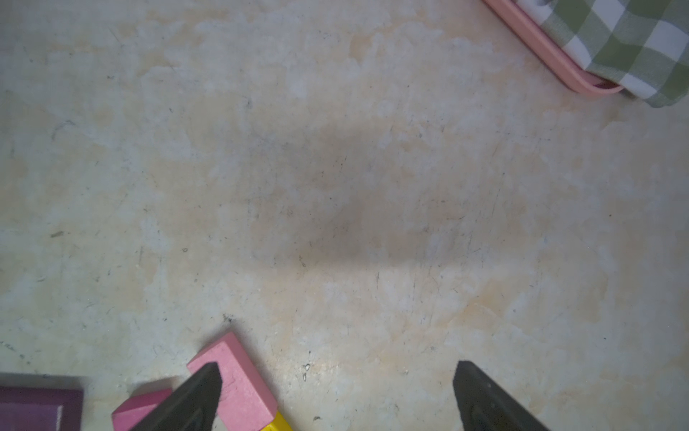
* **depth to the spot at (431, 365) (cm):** 18
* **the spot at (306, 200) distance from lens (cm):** 17
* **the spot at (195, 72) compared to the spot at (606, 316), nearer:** spot at (195, 72)
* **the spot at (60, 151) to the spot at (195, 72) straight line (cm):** 9
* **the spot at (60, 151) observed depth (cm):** 15
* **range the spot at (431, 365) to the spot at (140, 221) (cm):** 23
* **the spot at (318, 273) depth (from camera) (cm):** 17
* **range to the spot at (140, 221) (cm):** 16
